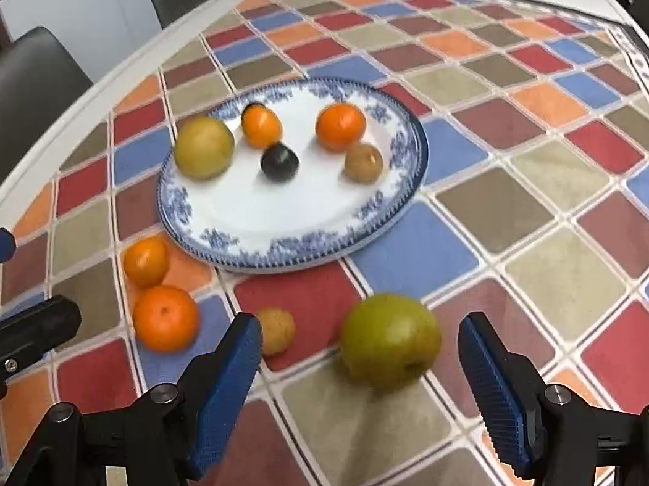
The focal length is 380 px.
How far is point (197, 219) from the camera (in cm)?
25.6
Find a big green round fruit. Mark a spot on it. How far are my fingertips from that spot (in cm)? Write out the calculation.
Where the fingertips would meet: at (363, 321), depth: about 12.9 cm
Big green round fruit: at (390, 341), depth: about 16.1 cm
Forward = object depth - fingertip depth = 16.1 - 12.9 = 3.2 cm
Right of the fingertips: about 1.2 cm
Down from the fingertips: about 1.8 cm
Distance = sqrt(forward^2 + right^2 + down^2) = sqrt(3.2^2 + 1.2^2 + 1.8^2) = 3.9 cm
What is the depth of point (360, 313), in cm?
17.5
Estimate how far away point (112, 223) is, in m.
0.274
